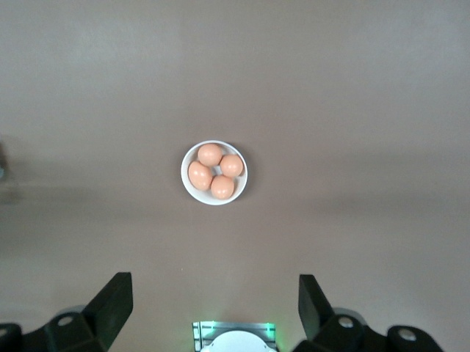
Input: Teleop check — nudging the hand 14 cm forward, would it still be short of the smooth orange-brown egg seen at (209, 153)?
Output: Yes
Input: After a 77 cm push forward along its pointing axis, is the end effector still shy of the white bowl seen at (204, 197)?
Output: No
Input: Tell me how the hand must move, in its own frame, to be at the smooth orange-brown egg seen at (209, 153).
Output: Left: 3.3 cm, up: 6.2 cm, forward: 33.7 cm
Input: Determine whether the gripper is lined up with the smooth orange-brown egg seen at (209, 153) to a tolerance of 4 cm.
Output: No
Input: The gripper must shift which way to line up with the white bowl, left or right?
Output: Left
